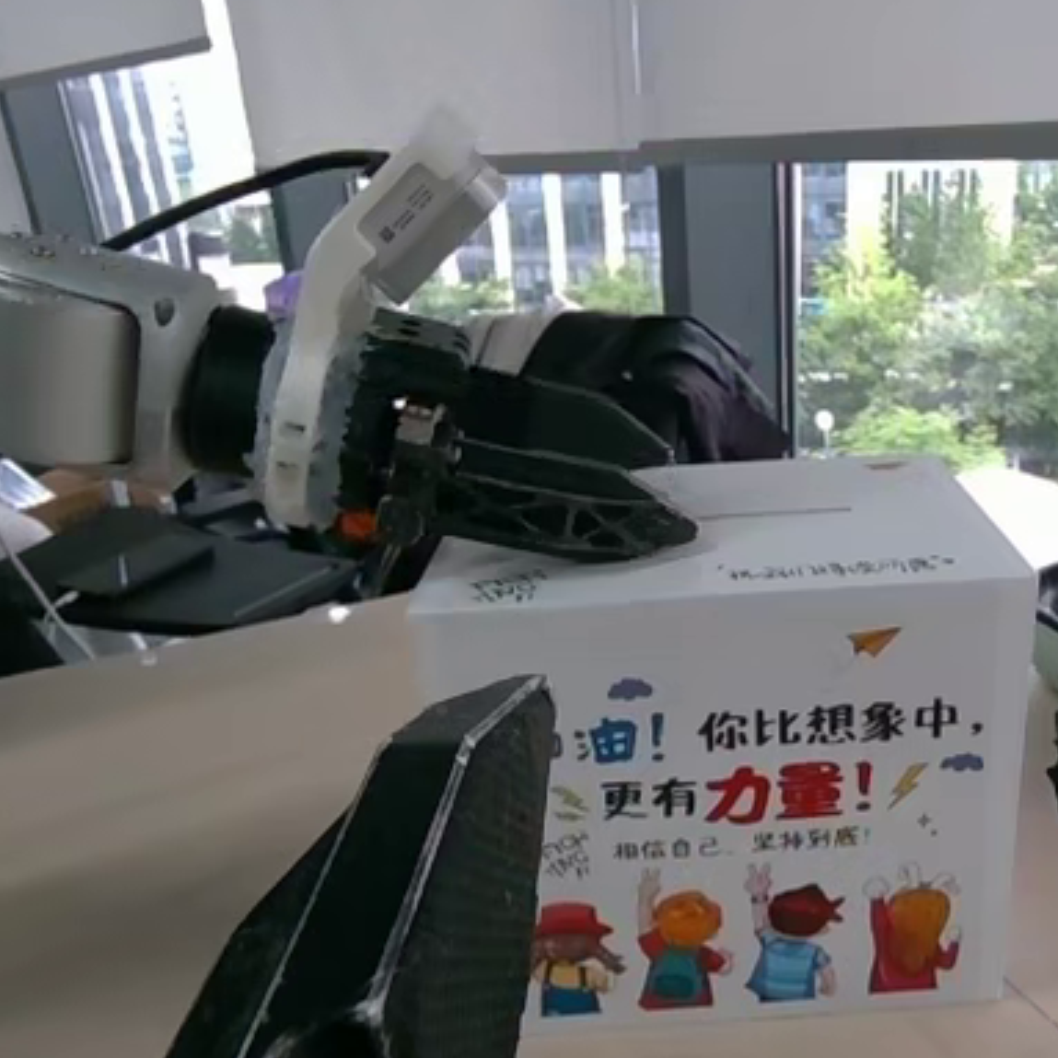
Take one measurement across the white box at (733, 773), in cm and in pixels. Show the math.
True size ≈ 16.7 cm
Endpoints: (714, 469), (748, 1014)
Apparent size = √((748 − 714)² + (1014 − 469)²) = 546 px
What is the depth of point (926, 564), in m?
0.272
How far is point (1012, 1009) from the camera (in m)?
0.319
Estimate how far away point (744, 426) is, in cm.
94.6
